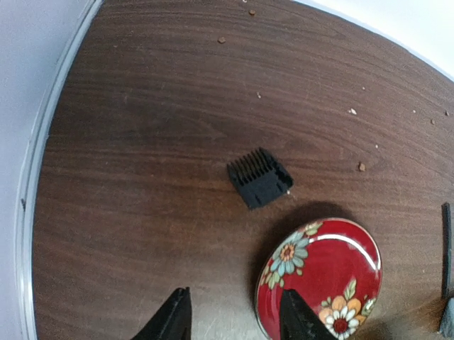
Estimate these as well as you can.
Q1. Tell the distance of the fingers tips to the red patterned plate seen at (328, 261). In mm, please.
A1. 181 mm

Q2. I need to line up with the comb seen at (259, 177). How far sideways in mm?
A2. right 23 mm

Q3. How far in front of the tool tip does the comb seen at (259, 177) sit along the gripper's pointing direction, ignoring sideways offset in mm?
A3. 150 mm

